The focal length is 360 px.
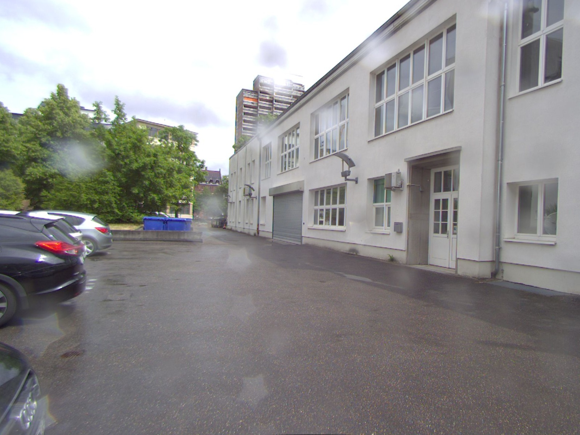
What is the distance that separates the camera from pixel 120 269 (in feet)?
31.5

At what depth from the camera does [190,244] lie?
708 inches

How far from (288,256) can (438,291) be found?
543 centimetres

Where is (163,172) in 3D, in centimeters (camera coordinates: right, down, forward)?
(-973, -337, 2854)

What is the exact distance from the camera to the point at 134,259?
1183 centimetres

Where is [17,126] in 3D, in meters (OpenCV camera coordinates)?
(-30.64, -9.90, 42.80)

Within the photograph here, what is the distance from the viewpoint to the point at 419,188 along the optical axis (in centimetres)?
1211

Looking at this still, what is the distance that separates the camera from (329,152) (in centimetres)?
1795

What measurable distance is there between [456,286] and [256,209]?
989 inches

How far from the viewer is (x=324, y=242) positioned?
18.4 m

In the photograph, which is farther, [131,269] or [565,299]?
[131,269]

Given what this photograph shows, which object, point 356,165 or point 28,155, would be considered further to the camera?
point 28,155

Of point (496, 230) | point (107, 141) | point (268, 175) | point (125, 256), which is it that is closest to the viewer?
point (496, 230)

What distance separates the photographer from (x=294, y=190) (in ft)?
74.9

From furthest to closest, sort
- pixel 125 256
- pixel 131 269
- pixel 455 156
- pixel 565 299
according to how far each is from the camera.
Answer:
pixel 125 256
pixel 455 156
pixel 131 269
pixel 565 299

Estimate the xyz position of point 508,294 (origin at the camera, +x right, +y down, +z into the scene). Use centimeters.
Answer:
(559, 191, 875)

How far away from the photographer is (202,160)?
58.5 m

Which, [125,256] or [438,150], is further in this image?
[125,256]

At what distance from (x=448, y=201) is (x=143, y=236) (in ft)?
47.1

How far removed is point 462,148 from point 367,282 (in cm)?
664

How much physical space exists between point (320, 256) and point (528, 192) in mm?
8111

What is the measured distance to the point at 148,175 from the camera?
26246 mm

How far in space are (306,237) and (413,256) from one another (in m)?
9.31
